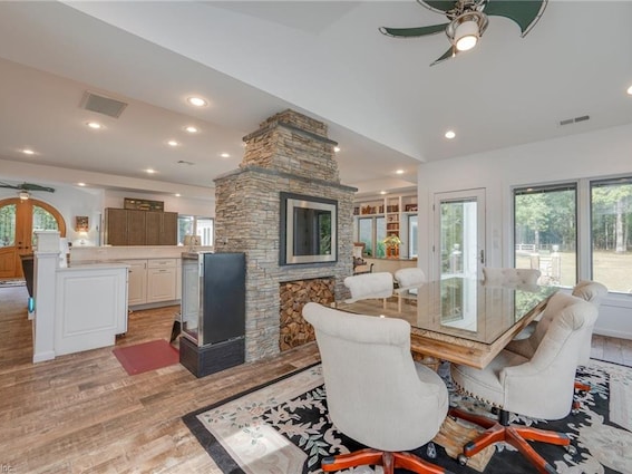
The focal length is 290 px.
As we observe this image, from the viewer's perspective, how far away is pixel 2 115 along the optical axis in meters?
4.03

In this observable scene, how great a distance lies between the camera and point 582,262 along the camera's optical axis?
3869 mm

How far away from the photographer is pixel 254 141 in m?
3.66

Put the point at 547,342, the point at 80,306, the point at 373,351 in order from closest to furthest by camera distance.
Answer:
the point at 373,351 < the point at 547,342 < the point at 80,306

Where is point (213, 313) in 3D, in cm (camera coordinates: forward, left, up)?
(283, 98, -74)

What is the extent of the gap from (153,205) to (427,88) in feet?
24.6

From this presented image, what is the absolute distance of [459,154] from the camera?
490 centimetres

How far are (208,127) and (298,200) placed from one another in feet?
6.70

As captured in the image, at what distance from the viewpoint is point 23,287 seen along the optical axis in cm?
783

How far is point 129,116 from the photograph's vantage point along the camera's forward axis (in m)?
4.05

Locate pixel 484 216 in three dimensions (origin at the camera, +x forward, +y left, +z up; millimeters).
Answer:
(4678, -2856, 338)

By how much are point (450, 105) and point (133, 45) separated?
3719 mm

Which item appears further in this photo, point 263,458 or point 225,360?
point 225,360

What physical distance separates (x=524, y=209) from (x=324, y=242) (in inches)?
132

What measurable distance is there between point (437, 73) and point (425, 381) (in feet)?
11.8

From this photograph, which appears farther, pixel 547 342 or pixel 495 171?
pixel 495 171

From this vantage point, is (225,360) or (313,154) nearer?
(225,360)

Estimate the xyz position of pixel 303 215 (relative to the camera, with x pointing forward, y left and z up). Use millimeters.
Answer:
(3496, 135, 257)

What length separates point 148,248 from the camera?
18.7 ft

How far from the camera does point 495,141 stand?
436 cm

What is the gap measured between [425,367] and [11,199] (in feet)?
40.1

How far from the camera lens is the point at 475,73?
3.40 m

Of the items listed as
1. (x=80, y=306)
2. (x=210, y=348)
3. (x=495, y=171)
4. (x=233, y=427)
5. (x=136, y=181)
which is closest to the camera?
(x=233, y=427)
